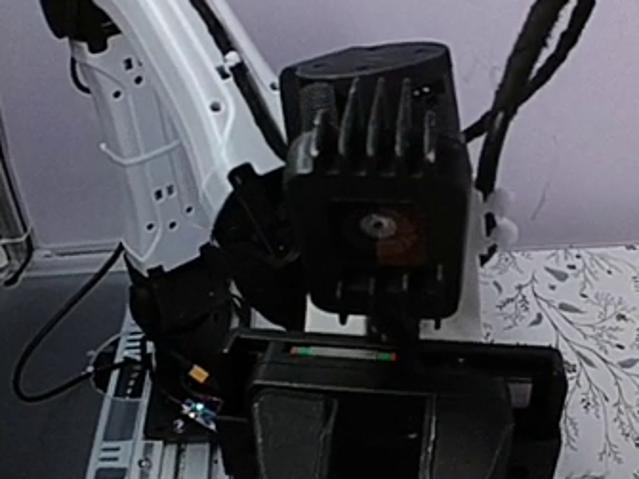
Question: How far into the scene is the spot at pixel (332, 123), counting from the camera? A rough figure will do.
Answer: 12 cm

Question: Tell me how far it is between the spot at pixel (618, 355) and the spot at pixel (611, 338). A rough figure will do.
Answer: 3 cm

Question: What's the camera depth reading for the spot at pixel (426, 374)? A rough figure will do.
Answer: 17 cm

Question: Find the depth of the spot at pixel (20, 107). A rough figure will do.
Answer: 69 cm

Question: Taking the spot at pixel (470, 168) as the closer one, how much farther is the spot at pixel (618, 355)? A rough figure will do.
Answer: 49 cm

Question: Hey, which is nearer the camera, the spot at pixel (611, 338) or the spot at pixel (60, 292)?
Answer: the spot at pixel (611, 338)

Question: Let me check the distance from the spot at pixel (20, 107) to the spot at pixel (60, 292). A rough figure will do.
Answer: 22 cm

